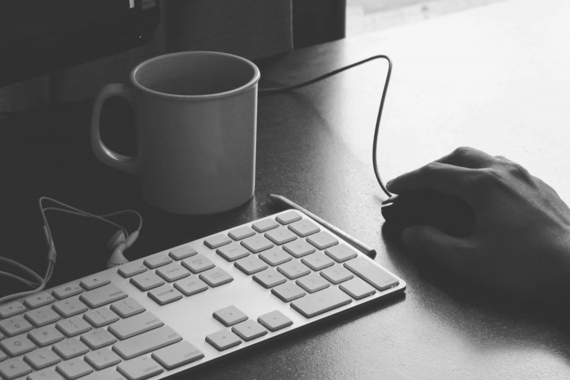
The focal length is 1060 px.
How wide is the earbud seen at (119,247), for grasping purposes? (in mm) Answer: 18 millimeters
How much length does the keyboard key seen at (146,342) have? (in mm) Answer: 36 millimeters
Which is more close to camera, the white ceramic mug seen at (189,131) or the arrow key seen at (249,330)? Answer: The arrow key
What's the camera depth reading for the computer mouse? (in mm) Answer: 694 millimeters
